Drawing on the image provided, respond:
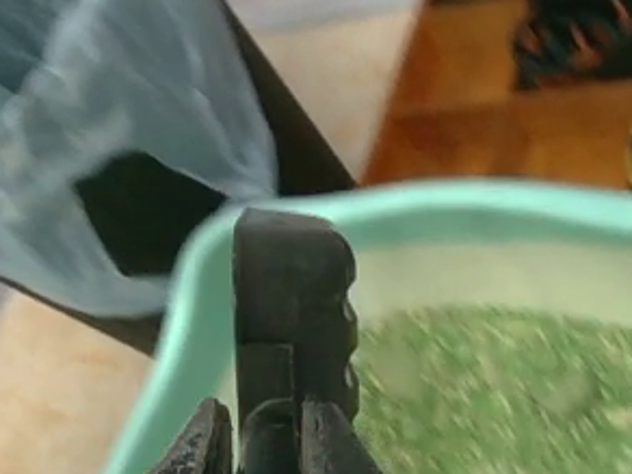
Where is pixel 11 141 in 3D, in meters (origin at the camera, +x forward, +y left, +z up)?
(0.354, 0.127, 0.039)

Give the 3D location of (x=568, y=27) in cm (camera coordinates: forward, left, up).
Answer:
(51.4, -14.9, 12.3)

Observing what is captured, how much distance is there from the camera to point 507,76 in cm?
55.7

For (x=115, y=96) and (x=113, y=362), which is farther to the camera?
(x=113, y=362)

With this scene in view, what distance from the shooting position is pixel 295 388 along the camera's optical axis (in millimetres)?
175

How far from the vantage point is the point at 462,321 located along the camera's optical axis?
1.544 ft

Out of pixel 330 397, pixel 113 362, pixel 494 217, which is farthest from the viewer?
pixel 113 362

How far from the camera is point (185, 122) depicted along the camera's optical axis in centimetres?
38.1

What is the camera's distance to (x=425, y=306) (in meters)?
0.487

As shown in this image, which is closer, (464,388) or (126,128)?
(126,128)

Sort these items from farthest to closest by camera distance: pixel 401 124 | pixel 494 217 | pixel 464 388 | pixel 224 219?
pixel 401 124
pixel 464 388
pixel 224 219
pixel 494 217

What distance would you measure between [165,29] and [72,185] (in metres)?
0.079

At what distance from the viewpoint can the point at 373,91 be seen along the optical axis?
664mm

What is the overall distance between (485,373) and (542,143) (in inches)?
6.47

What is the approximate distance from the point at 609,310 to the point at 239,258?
0.295m

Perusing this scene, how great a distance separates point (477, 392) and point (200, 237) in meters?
0.174

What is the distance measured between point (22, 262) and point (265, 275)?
234mm

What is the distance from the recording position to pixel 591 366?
42.9cm

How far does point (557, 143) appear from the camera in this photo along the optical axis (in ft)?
1.750

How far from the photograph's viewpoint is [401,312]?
1.628 feet

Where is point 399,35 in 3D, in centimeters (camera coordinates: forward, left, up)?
(68.3, -6.6, 15.7)

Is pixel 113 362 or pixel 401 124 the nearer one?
pixel 401 124

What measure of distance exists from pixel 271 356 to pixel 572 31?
0.400 m
